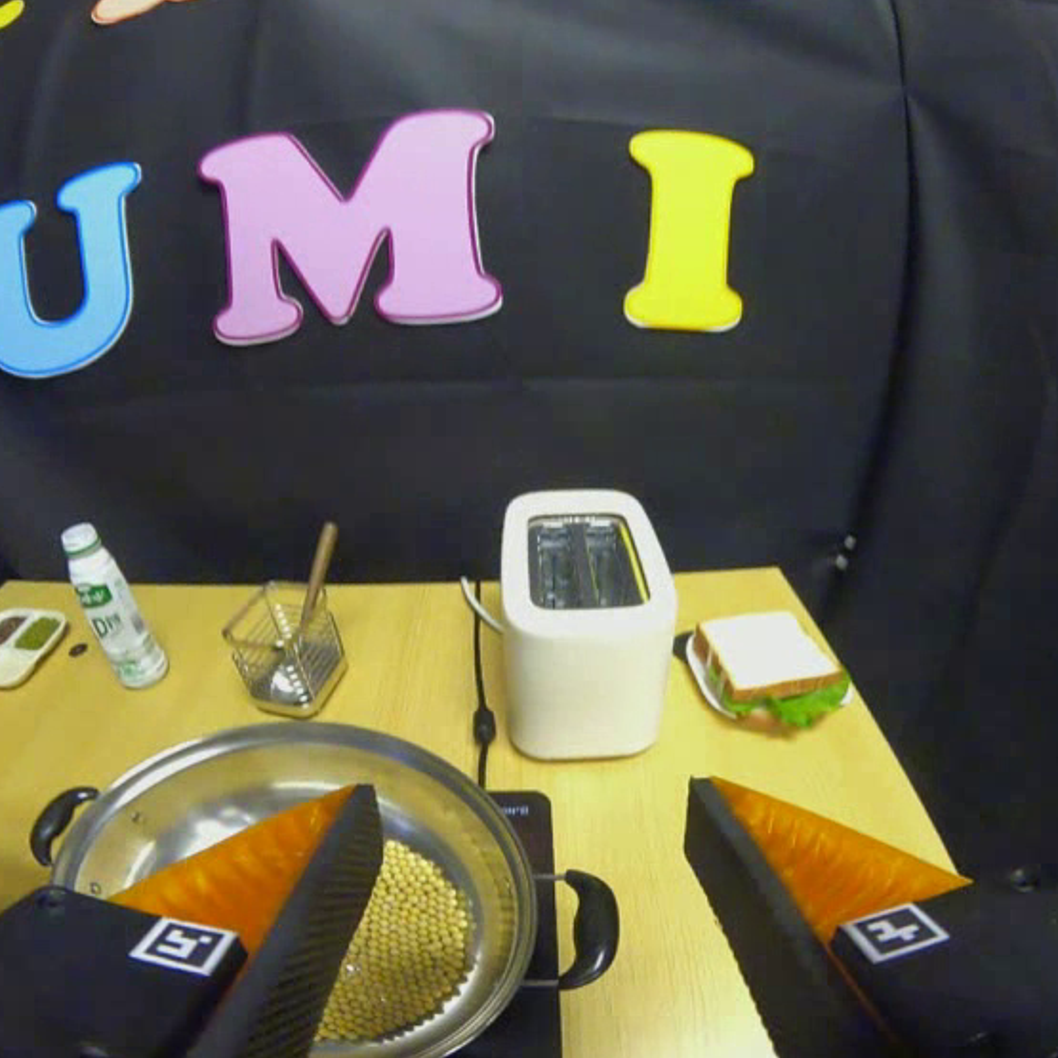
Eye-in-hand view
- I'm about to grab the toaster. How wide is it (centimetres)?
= 12.7
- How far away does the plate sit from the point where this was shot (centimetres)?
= 54.7
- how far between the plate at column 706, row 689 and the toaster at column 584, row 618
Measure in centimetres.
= 20.7
